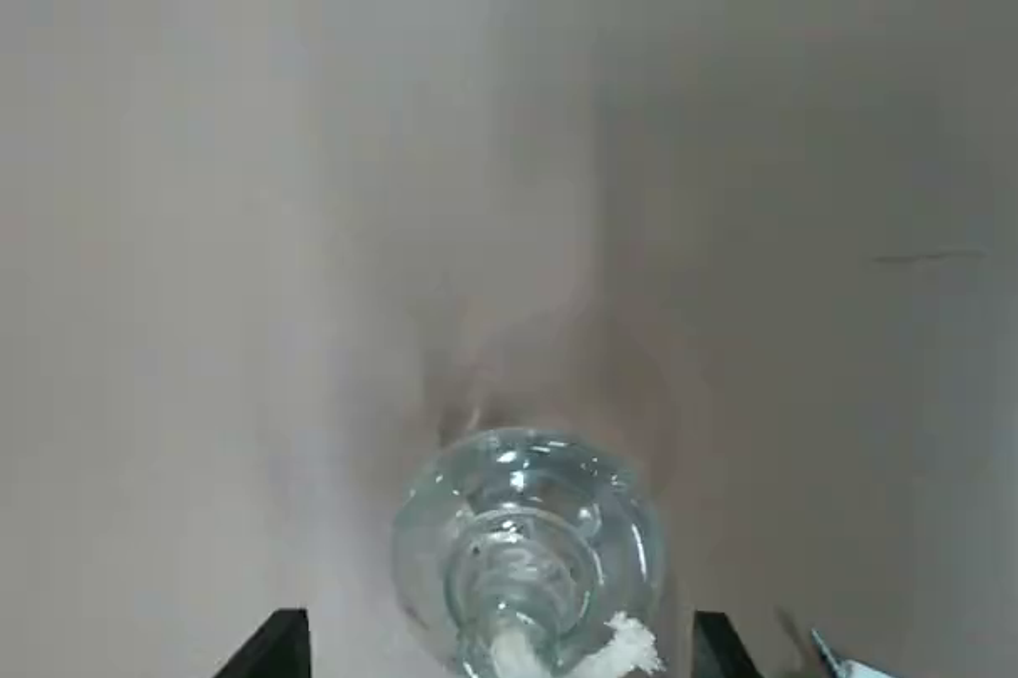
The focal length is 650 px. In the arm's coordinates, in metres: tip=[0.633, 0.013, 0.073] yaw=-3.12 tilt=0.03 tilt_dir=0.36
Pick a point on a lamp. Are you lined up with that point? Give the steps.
Lamp: pixel (529, 561)
Where the gripper would land: (510, 597)
Offset right in the picture ≈ 0.004 m
Offset up in the picture ≈ 0.004 m
Picture right, in the arm's axes = (cos(yaw), sin(yaw)) = (cos(-3.12), sin(-3.12)) = (-1.000, -0.022)
Picture up, in the arm's axes = (-sin(yaw), cos(yaw)) = (0.022, -1.000)
Move = offset right × picture right + offset up × picture up = 0.004 × (-1.000, -0.022) + 0.004 × (0.022, -1.000) = (-0.004, -0.004) m
Goal = tip + move = (0.633, 0.013) + (-0.004, -0.004) = (0.629, 0.009) m
Distance to move = √((-0.004)² + (-0.004)²) = 0.006 m
Lined up (within 0.02 m)? 0.006 < 0.02, so yes
